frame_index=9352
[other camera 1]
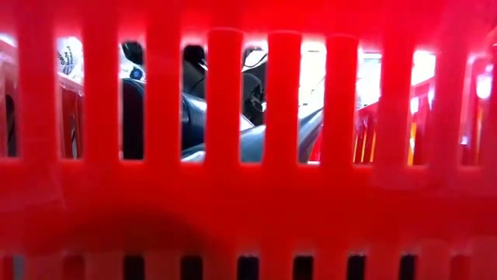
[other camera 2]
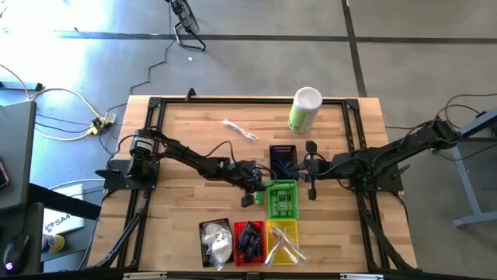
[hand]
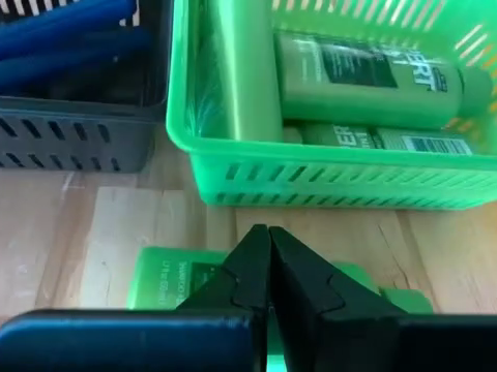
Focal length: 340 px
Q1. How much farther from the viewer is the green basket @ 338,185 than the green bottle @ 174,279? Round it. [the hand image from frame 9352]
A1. About 2 centimeters

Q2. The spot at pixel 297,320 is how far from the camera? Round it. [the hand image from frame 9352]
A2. About 7 centimeters

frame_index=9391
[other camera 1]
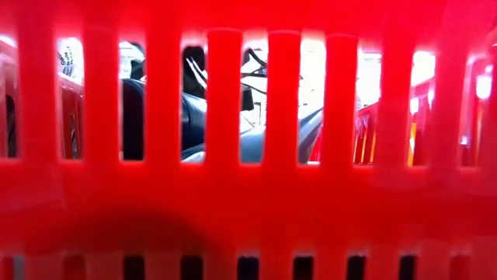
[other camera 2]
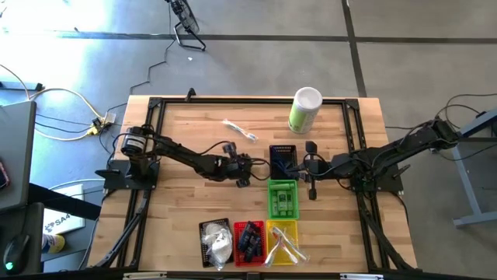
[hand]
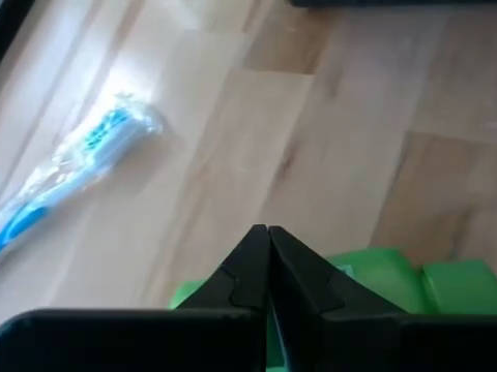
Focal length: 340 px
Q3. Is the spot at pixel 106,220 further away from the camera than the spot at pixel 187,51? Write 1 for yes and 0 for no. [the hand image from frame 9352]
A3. 1

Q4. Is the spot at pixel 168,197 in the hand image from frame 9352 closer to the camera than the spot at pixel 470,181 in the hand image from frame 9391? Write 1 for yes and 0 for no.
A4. 0

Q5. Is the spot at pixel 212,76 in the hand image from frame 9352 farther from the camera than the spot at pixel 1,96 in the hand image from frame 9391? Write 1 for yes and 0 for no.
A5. 0

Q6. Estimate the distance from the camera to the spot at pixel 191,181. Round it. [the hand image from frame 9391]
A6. About 16 centimeters

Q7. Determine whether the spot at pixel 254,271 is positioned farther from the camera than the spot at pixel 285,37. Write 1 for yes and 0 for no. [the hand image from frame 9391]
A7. 0

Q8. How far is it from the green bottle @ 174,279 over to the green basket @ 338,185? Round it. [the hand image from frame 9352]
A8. About 7 centimeters

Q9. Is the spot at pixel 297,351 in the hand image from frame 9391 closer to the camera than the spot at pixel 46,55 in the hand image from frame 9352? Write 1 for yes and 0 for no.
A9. 1

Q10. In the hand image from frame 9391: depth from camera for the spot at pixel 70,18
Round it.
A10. About 26 centimeters

